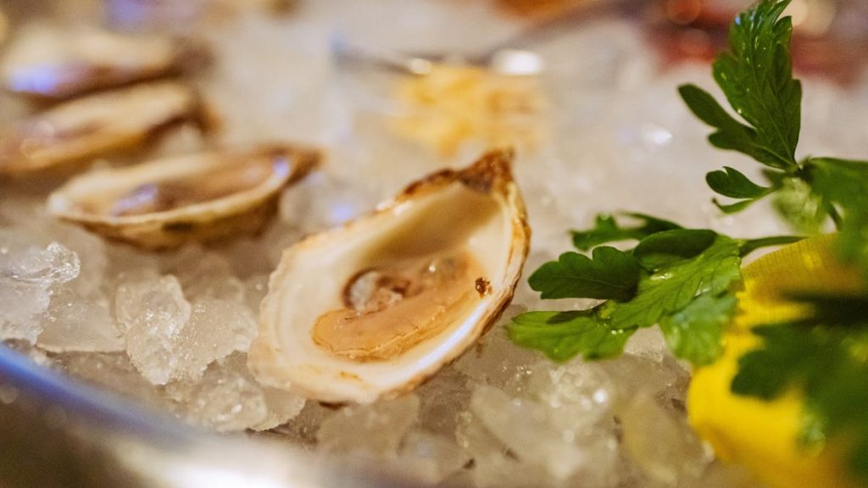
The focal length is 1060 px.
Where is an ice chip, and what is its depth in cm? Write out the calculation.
Position in the image: (153, 324)
Opposite edges: (147, 280), (158, 384)
Apparent size = sqrt((158 - 147)^2 + (384 - 280)^2) = 105 px
Physical size: about 2.3 cm
Distance from the camera = focal length * physical size / apparent size = 1060 * 2.3 / 105 = 23.2 cm
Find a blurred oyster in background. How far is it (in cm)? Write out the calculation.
Position in the image: (183, 195)
Opposite edges: (56, 215), (316, 163)
Apparent size = sqrt((316 - 56)^2 + (215 - 163)^2) = 265 px
Physical size: about 7.1 cm
Distance from the camera = focal length * physical size / apparent size = 1060 * 7.1 / 265 = 28.4 cm
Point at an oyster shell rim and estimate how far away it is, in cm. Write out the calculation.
Position in the image: (515, 257)
Opposite edges: (263, 383), (520, 196)
Apparent size = sqrt((520 - 263)^2 + (383 - 196)^2) = 318 px
Physical size: about 6.8 cm
Distance from the camera = focal length * physical size / apparent size = 1060 * 6.8 / 318 = 22.7 cm
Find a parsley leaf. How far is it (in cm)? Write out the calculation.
Position in the image: (681, 285)
Opposite edges: (611, 322), (737, 252)
Apparent size = sqrt((737 - 611)^2 + (322 - 252)^2) = 144 px
Physical size: about 2.8 cm
Distance from the camera = focal length * physical size / apparent size = 1060 * 2.8 / 144 = 20.6 cm
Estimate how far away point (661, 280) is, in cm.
21.1
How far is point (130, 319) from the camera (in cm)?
23.7
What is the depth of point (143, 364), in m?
0.224
